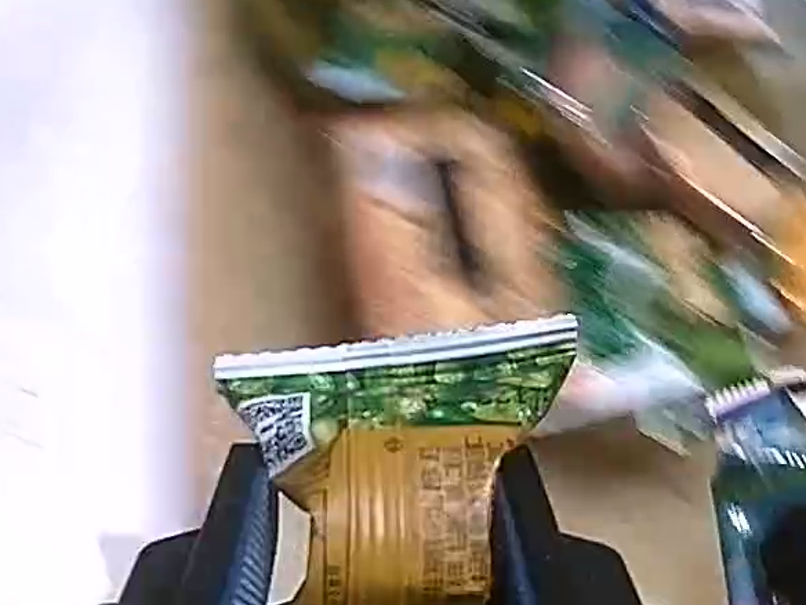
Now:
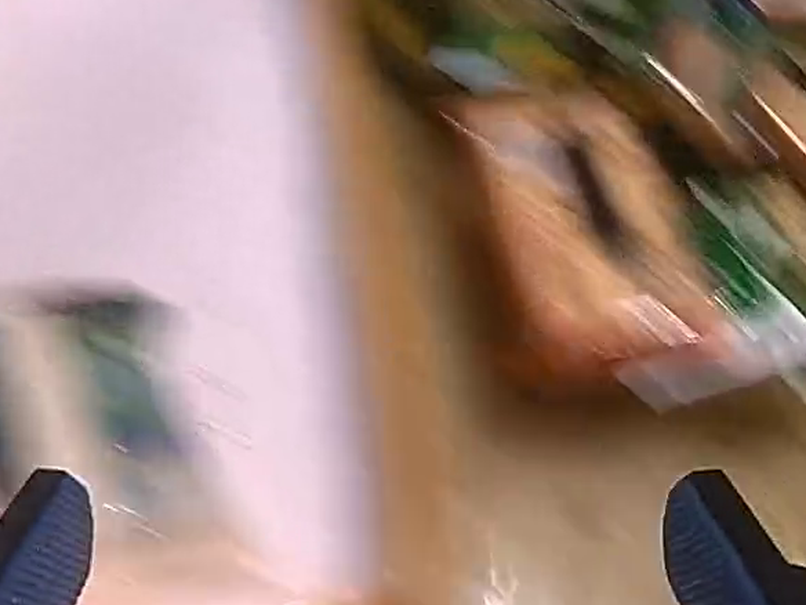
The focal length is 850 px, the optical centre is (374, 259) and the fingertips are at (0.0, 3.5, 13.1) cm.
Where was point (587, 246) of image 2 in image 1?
[440, 272]
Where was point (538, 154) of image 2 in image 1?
[400, 171]
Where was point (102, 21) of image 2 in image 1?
out of view
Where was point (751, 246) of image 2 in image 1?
[624, 277]
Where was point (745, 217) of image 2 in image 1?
[622, 246]
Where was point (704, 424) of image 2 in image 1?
[562, 461]
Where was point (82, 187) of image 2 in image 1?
out of view
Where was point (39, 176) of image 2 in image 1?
out of view
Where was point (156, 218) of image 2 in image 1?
[5, 225]
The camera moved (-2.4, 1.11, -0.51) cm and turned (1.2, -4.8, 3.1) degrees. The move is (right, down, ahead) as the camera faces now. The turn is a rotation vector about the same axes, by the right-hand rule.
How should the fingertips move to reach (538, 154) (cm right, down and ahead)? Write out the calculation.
Same point in image 1: (400, 171)
Lens distortion: small
Without the rotation = (400, 171) rotated by (-1.2, 4.8, -3.1) degrees = (467, 185)
Shift in x = 467 − 538 = -71 px
Pixels from centre = 467 − 374 = 93 px
Depth = (focal length × move right − pixels from centre × move ahead) / shift = (850 × (-2.4) − 93 × (-0.51)) / (-71) = (-2040 − (-47.43)) / (-71) = -1992.57 / (-71) = 28.1 cm
Right of the camera = (x − centre x) × depth / focal length = (538 − 374) × 28.1 / 850 = 5.4 cm
Down from the camera = (y − centre y) × depth / focal length = (154 − 259) × 28.1 / 850 = -3.5 cm
Offset = (right, down, depth) − fingertips = (5.4, -3.5, 28.1) − (0.0, 3.5, 13.1) = (5.4, -7.0, 15.0) cm
Between the fingers? no
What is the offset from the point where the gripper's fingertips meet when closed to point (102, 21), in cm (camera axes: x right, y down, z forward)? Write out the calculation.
Same point in image 1: out of view, so can't triangulate
Estimated depth ≈ 29.8 cm
Right of the camera ≈ -10.2 cm
Down from the camera ≈ -8.9 cm
Offset = (right, down, depth) − fingertips = (-10.2, -8.9, 29.8) − (0.0, 3.5, 13.1) = (-10.2, -12.4, 16.7) cm
Between the fingers? no
